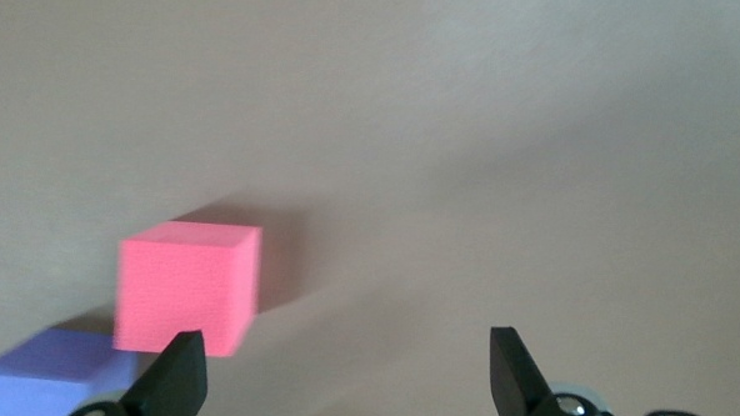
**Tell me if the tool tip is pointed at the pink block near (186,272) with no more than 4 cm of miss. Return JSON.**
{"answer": false}

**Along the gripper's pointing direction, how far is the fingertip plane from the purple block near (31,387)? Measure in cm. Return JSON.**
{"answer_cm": 8.4}

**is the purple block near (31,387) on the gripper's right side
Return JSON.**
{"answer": false}

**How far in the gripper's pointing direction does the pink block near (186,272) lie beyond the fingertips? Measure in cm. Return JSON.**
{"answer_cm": 9.1}

